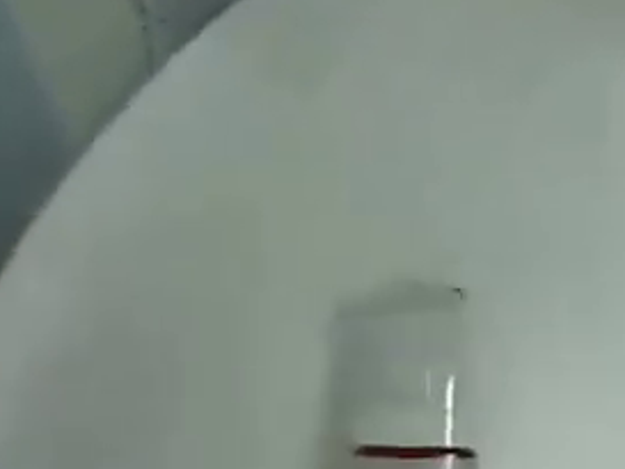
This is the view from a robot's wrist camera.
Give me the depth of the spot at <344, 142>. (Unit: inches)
6.8 inches

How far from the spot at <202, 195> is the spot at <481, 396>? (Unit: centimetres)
11.1 centimetres

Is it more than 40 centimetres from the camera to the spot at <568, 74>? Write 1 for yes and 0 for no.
0

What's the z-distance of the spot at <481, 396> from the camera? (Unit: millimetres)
129 millimetres

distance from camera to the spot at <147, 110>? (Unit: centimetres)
18.4 centimetres

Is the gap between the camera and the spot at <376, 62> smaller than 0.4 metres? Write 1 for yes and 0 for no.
1

